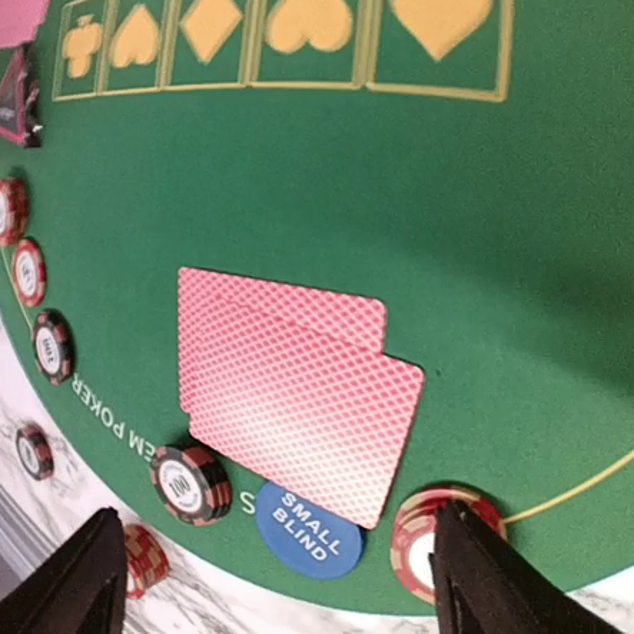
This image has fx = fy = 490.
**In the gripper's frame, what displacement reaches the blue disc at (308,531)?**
right by 0.012 m / down by 0.074 m / forward by 0.054 m

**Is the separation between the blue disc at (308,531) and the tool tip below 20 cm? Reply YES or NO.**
YES

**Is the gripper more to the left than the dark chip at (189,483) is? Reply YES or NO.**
NO

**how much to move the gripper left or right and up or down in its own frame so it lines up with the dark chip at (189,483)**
left by 0.037 m / down by 0.076 m

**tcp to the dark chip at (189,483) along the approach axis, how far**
0.082 m

